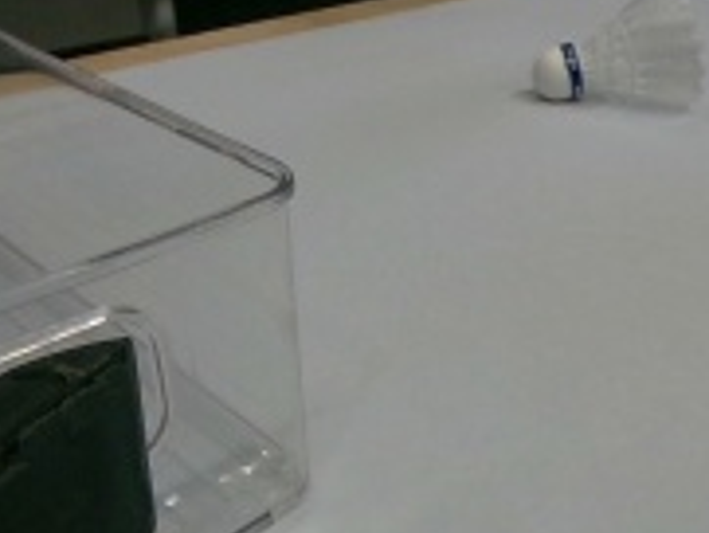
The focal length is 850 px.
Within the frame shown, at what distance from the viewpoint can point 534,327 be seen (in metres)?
0.255

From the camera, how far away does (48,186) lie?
247 mm

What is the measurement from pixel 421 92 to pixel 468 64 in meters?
0.054

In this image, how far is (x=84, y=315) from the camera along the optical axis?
0.449 feet

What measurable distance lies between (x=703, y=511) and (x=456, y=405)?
69 mm

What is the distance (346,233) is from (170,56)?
275 millimetres

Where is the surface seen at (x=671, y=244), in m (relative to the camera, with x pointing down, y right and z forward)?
(-0.008, 0.115, 0.297)

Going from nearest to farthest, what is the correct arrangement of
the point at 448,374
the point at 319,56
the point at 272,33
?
the point at 448,374
the point at 319,56
the point at 272,33

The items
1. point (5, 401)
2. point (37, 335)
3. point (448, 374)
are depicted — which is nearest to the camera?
point (5, 401)

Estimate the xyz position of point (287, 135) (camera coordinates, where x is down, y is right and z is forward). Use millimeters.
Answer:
(-57, -27, 392)

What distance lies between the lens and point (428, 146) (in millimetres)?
379

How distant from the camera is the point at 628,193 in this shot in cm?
33.4

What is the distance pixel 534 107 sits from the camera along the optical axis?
42.0 cm

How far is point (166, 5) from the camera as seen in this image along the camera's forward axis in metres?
1.917

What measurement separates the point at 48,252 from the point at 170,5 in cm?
176.1

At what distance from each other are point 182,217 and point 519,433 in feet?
0.317

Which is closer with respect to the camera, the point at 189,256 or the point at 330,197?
the point at 189,256

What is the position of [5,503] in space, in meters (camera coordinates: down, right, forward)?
(0.018, -0.026, 0.069)

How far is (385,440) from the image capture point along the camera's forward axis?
0.698 feet

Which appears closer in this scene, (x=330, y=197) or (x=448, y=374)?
(x=448, y=374)

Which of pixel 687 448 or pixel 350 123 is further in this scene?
pixel 350 123

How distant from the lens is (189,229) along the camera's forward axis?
144mm

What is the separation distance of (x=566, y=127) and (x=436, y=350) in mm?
194
